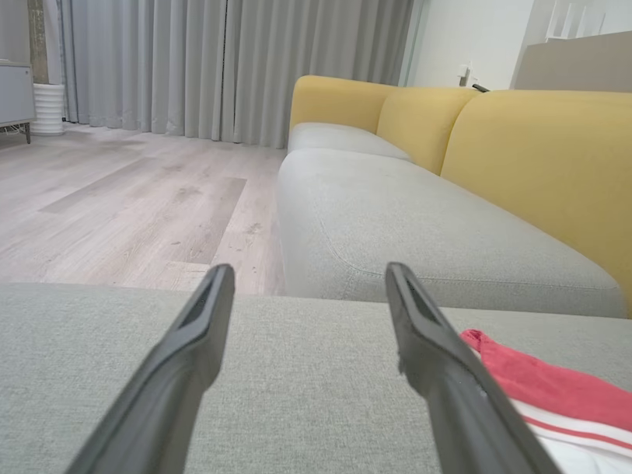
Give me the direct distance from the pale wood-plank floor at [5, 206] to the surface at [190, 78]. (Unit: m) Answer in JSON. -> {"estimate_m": 2.34}
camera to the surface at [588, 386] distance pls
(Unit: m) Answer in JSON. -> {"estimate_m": 0.24}
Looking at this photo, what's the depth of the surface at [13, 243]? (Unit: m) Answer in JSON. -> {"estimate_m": 1.16}
